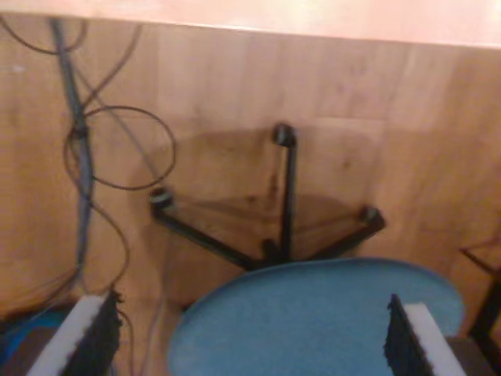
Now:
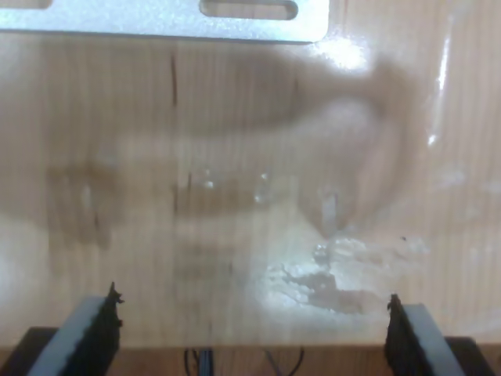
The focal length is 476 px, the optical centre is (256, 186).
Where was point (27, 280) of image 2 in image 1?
out of view
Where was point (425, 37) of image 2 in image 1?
out of view
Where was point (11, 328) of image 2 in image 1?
out of view
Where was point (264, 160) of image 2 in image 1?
out of view
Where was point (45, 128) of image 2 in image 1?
out of view
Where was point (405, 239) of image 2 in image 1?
out of view
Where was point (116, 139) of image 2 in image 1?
out of view
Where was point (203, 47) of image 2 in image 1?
out of view
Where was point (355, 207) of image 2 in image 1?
out of view
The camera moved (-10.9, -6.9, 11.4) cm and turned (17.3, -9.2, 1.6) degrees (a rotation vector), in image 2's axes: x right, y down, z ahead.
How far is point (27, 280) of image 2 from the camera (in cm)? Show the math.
Match in image 1: out of view, so can't triangulate
Depth ~ 18.7 cm
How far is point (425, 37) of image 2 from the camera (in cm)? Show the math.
Match in image 1: out of view, so can't triangulate
Depth ~ 17.4 cm
